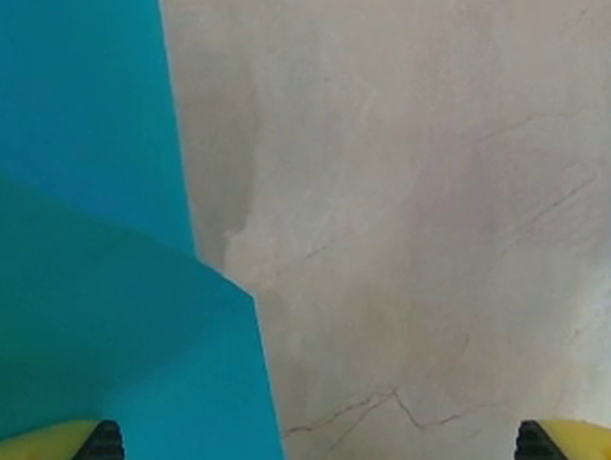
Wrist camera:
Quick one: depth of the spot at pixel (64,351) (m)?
0.090 m
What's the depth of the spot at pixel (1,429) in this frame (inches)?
3.4 in
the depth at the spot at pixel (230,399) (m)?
0.110 m
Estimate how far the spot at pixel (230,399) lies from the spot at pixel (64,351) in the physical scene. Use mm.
28 mm
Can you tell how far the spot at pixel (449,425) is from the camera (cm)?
16.8 cm
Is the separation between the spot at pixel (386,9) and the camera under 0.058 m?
no
